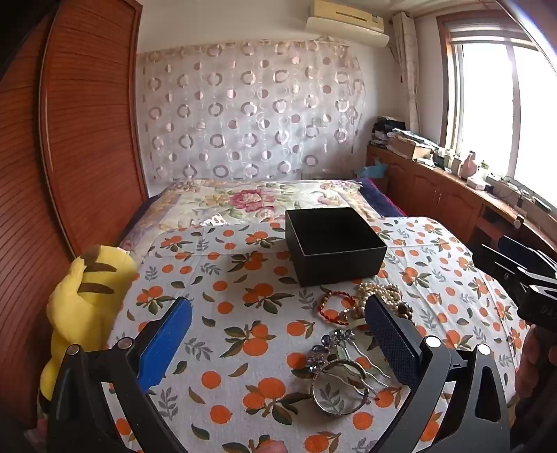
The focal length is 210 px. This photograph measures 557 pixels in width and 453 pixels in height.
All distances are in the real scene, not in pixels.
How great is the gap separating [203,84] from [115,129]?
121.3cm

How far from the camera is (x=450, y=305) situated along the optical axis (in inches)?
9.47

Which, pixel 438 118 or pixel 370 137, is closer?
pixel 438 118

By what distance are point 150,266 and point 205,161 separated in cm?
190.7

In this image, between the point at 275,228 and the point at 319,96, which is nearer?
the point at 275,228

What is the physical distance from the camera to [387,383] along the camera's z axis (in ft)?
0.55

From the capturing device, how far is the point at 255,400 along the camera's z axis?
163 mm

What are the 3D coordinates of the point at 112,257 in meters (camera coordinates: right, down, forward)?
(-0.434, 0.053, 0.438)

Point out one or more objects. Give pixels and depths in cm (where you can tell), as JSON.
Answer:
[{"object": "floral bedspread", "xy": [251, 199], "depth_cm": 122.3}, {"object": "wooden wardrobe", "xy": [70, 139]}, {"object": "yellow striped plush toy", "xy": [84, 300]}, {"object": "orange-print cloth", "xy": [244, 314], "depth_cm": 25.4}]

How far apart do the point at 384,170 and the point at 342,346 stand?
1990 millimetres

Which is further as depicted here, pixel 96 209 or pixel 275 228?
pixel 96 209

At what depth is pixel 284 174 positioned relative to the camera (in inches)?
85.38

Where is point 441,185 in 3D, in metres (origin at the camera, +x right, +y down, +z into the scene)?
(1.170, -0.367, 1.179)

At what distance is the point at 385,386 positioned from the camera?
0.16m

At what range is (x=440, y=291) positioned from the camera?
0.27 m

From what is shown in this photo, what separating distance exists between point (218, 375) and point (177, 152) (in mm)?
2182

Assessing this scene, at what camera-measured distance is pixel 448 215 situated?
1.15 meters

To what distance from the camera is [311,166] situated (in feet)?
7.02
